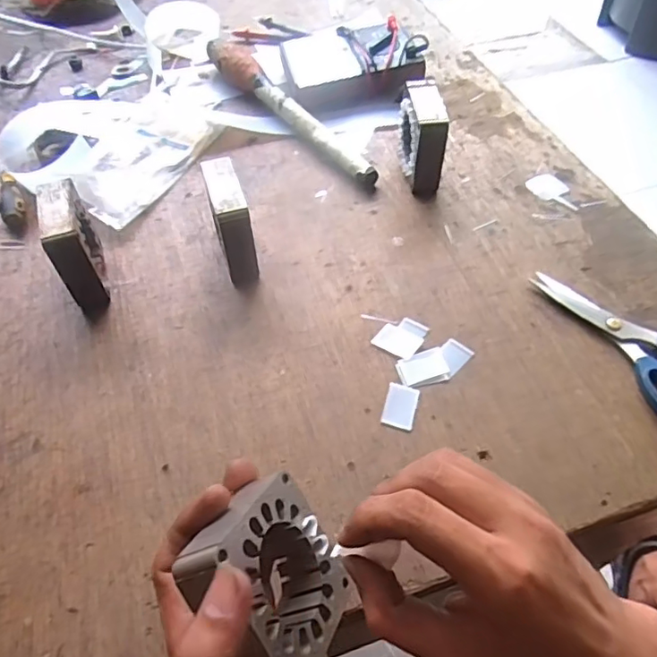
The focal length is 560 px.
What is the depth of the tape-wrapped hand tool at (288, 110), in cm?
59.6
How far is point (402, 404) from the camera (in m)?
0.390
